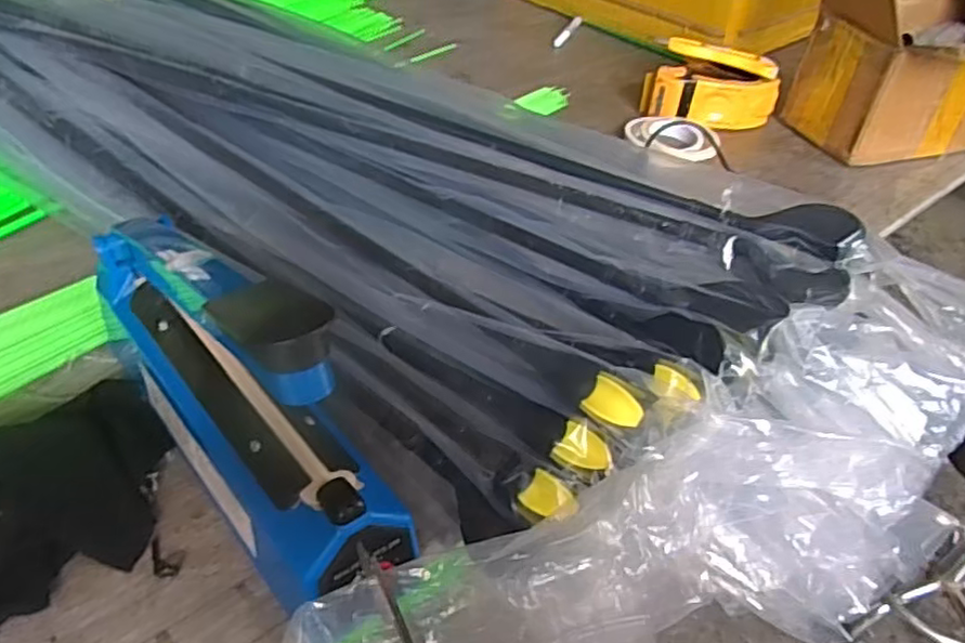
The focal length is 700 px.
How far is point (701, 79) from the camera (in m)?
0.859
